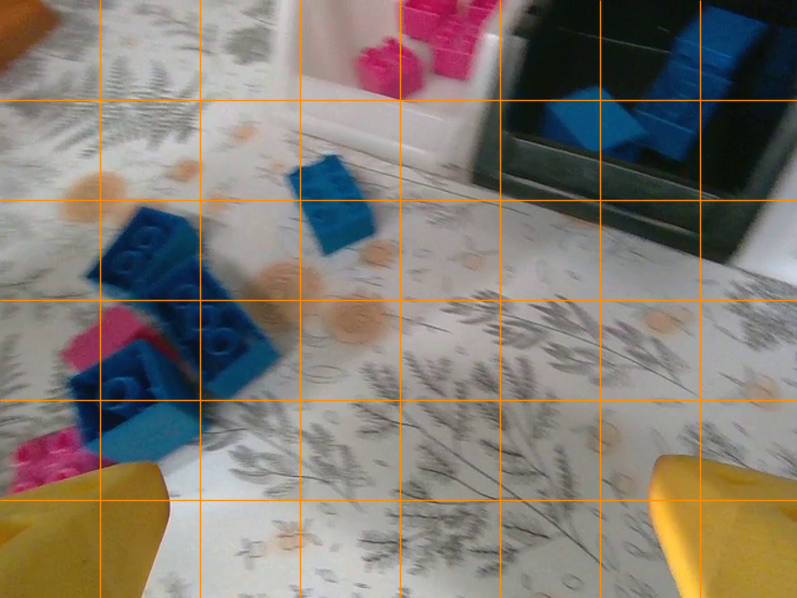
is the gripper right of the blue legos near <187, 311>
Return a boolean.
True
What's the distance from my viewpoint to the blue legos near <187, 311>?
Roughly 220 mm
